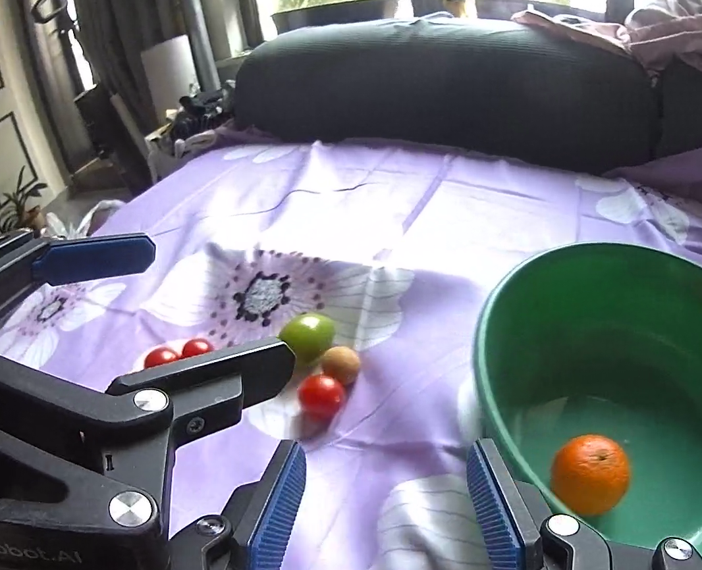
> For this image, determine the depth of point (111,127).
120.1 cm
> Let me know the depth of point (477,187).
44.5 cm
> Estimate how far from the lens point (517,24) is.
53.0 cm
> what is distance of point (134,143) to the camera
129.0 cm
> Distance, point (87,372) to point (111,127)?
131.3 cm
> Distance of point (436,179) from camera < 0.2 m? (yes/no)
no
